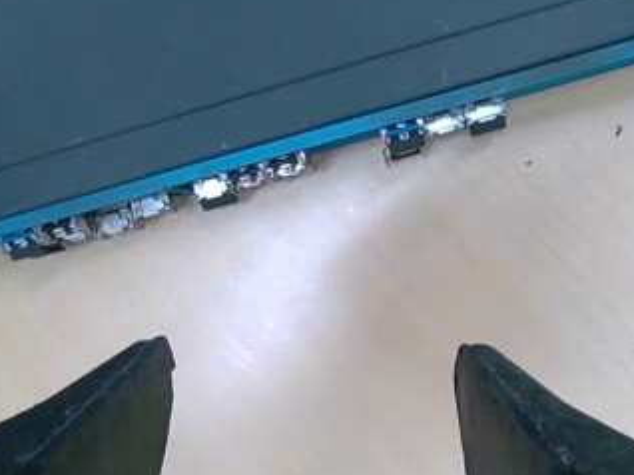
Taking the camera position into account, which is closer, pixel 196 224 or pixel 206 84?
pixel 206 84

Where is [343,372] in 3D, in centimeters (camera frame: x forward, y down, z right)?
(28.8, 5.0, 1.0)

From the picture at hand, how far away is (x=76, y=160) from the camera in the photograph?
256mm

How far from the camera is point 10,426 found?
0.335 ft

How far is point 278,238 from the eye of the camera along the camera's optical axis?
0.290 meters

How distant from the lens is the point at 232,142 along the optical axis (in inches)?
9.79

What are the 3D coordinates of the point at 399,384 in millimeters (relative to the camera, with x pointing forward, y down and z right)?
(285, 54, 31)

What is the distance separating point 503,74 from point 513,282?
0.259 feet

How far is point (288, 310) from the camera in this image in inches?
11.41

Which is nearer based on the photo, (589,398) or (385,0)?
(385,0)

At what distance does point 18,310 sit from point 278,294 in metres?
0.102

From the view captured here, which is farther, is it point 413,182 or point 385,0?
point 413,182

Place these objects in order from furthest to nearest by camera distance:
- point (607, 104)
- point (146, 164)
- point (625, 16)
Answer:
1. point (607, 104)
2. point (146, 164)
3. point (625, 16)

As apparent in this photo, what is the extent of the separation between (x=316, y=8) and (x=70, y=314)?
0.149 metres

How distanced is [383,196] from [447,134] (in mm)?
32

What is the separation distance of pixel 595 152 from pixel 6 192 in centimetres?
20.1

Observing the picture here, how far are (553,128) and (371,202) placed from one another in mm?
70

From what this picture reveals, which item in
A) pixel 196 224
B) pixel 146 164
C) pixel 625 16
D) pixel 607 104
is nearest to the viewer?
pixel 625 16

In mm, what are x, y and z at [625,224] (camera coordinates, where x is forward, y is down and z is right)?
(274, -5, 109)

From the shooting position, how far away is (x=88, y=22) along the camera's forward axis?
254mm

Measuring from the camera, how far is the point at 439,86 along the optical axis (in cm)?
24.0

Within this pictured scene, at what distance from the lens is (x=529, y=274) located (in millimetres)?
278

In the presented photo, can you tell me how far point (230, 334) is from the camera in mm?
293
